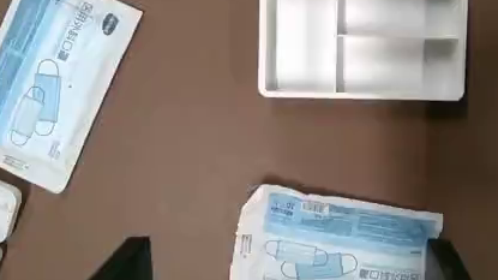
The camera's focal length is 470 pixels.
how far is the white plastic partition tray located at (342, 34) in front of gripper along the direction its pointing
Still 41.7 centimetres.
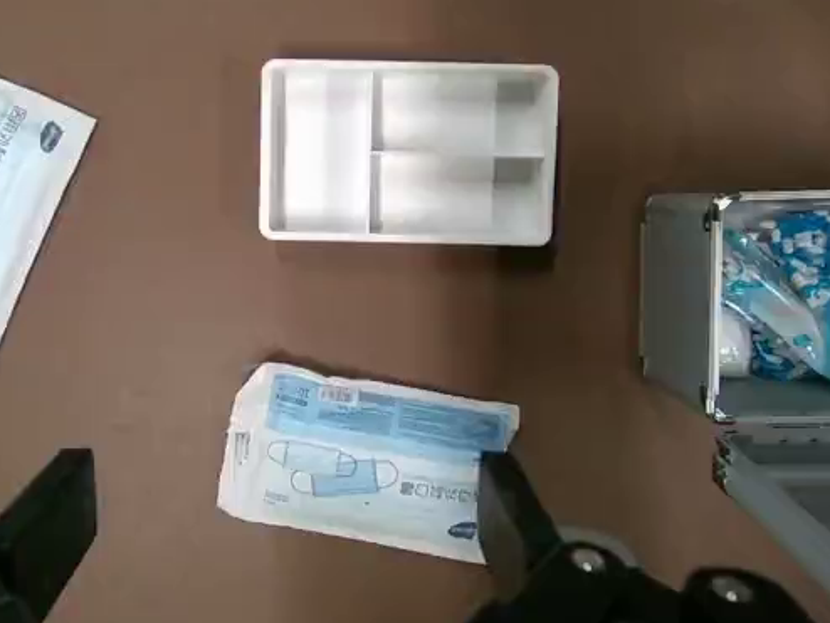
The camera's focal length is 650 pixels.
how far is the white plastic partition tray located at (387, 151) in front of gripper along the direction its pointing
Still 41.0 centimetres.
